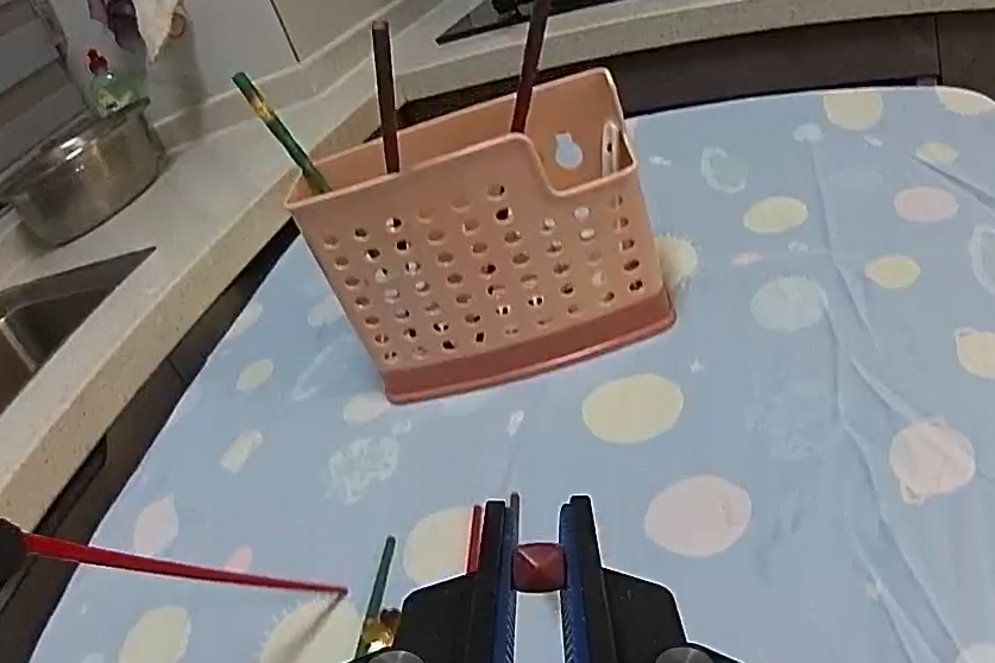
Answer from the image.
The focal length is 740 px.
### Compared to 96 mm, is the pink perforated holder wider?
Yep

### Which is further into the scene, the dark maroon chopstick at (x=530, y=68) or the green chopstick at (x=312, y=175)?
The green chopstick

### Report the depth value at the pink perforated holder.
Approx. 400 mm

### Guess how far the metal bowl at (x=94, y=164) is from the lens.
Approx. 845 mm

